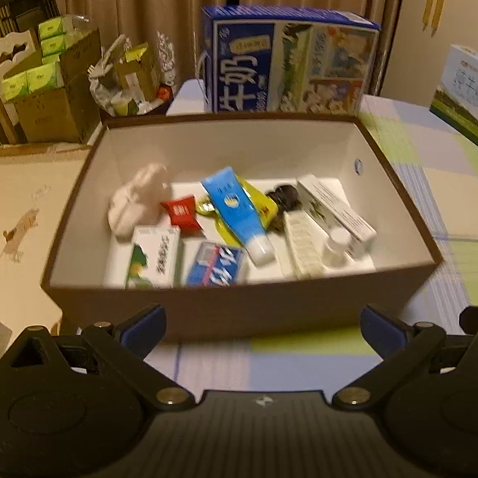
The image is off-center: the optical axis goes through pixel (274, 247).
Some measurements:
Question: Please state where the red candy packet is relative to the camera as three numbers (x, y, z) in cm, using axes x right, y up, z backward.
Answer: (-10.6, 2.8, -38.0)

Question: How is the blue tube positioned relative to the camera? Give its x, y, z in cm, where the axes are x right, y up, z backward.
Answer: (-4.6, 4.4, -39.8)

Question: Assuming the axes x right, y up, z backward, what is the location of the white bottle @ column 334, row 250 in cm relative to the camera?
Answer: (8.1, -2.1, -34.9)

